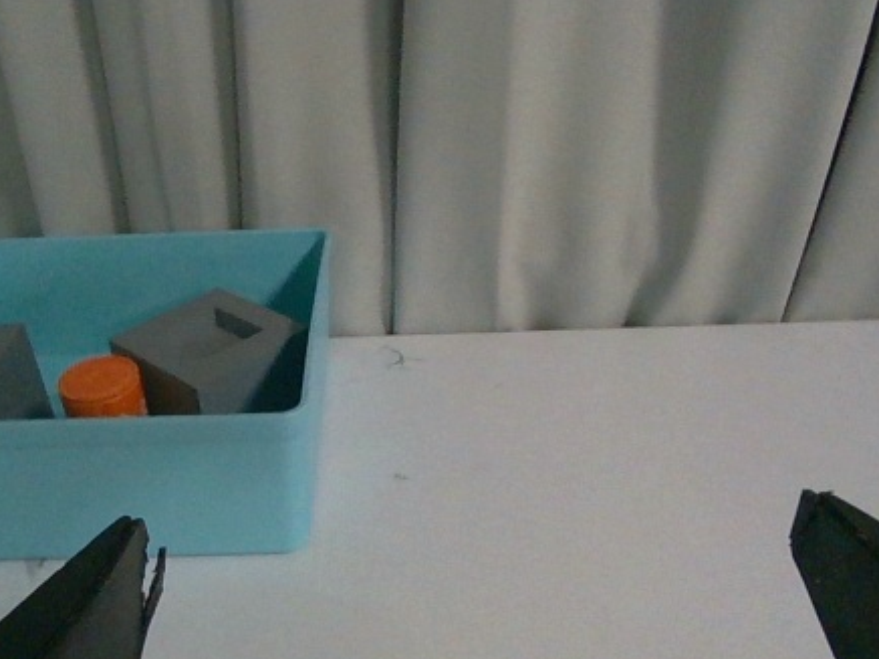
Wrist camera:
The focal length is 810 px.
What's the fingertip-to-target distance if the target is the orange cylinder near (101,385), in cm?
It measures 38.8 centimetres.

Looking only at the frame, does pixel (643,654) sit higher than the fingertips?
No.

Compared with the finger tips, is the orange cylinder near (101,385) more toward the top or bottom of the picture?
The orange cylinder near (101,385) is closer to the top edge than the finger tips.

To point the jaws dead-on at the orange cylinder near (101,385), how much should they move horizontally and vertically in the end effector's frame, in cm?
Move 16.3 centimetres to the left and 17.8 centimetres down.

